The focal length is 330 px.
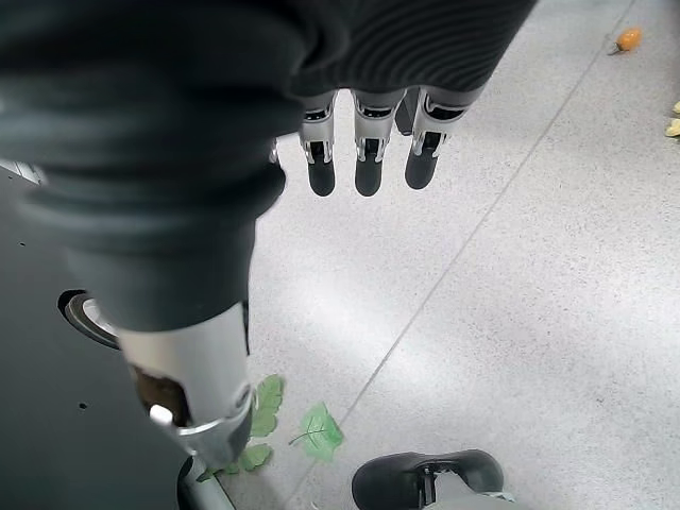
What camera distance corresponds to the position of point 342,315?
595 mm

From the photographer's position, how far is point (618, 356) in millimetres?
432

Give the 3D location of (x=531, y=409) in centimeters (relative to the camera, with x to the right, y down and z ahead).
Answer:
(27.5, 18.3, 44.4)

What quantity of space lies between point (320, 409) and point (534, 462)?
298mm

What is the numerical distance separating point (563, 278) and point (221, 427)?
556mm

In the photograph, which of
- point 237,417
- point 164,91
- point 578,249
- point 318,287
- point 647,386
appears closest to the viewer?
point 164,91

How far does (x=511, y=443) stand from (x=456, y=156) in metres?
0.492

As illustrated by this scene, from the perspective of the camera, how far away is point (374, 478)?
454mm

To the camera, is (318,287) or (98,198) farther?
(318,287)

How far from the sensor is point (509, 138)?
616mm

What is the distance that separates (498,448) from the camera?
0.440 m

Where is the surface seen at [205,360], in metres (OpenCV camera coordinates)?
(-0.026, 0.019, 0.072)

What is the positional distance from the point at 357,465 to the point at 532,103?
704 millimetres

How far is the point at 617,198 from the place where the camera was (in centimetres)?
50.7

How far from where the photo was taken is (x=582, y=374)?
0.439m

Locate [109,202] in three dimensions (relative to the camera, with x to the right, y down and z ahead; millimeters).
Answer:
(-33, -11, 51)

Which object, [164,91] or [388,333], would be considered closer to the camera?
[164,91]

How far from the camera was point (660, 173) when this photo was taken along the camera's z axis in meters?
0.497

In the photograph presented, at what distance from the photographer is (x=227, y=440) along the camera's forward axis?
87mm

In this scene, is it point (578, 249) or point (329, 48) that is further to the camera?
point (578, 249)

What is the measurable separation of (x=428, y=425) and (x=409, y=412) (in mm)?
30

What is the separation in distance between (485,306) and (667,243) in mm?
252

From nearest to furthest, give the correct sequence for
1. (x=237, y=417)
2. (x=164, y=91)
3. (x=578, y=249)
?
(x=164, y=91), (x=237, y=417), (x=578, y=249)
